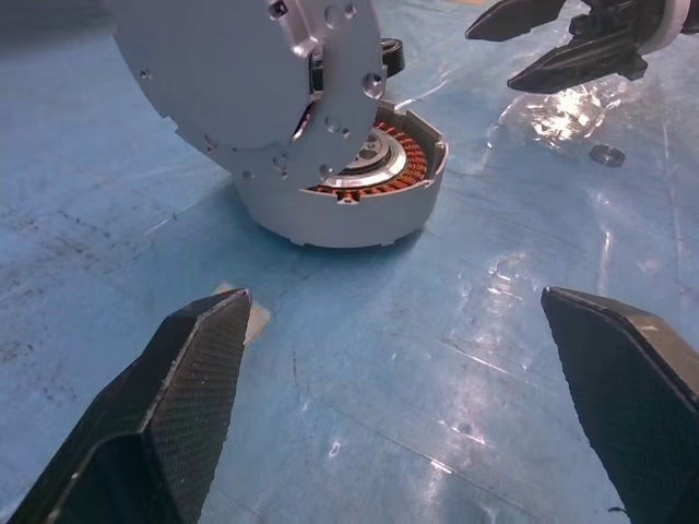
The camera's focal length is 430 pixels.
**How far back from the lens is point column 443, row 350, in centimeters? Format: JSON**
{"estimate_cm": 14.8}

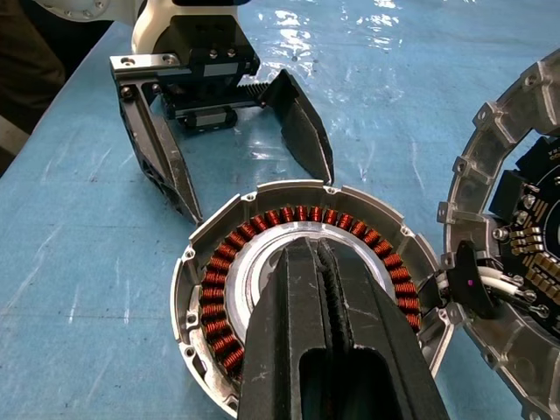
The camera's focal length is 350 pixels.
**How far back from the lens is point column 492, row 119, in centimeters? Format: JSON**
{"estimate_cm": 10.6}

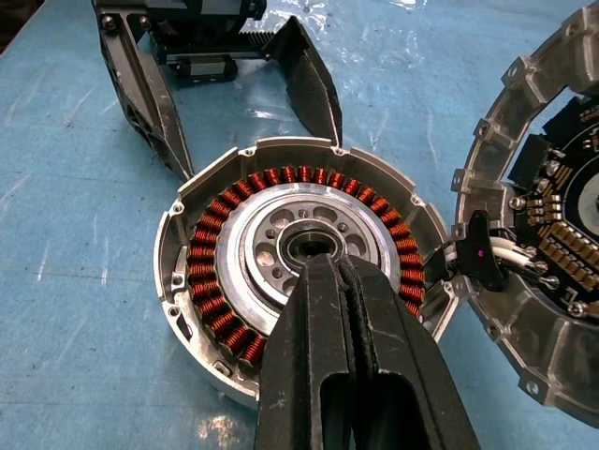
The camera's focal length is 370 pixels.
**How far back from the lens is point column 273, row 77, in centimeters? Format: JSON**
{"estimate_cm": 22.0}

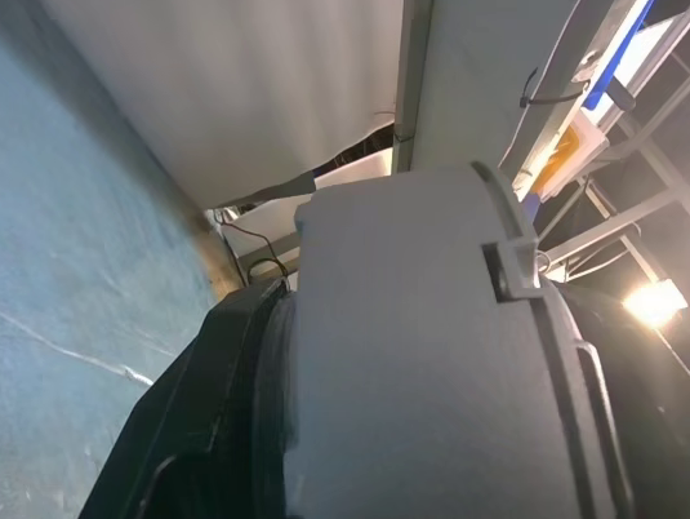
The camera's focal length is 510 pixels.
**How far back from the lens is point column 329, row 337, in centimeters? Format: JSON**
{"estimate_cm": 6.8}

